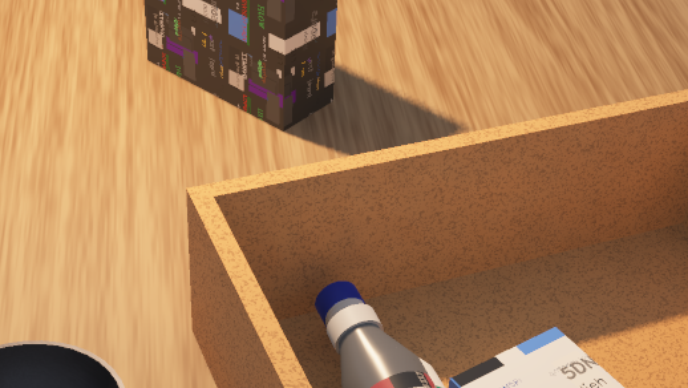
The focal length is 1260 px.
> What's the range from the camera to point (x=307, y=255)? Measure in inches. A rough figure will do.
33 in.
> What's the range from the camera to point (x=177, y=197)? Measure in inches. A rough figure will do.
38 in.
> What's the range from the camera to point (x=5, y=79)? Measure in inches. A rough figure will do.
43 in.
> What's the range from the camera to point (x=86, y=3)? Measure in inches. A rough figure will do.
47 in.
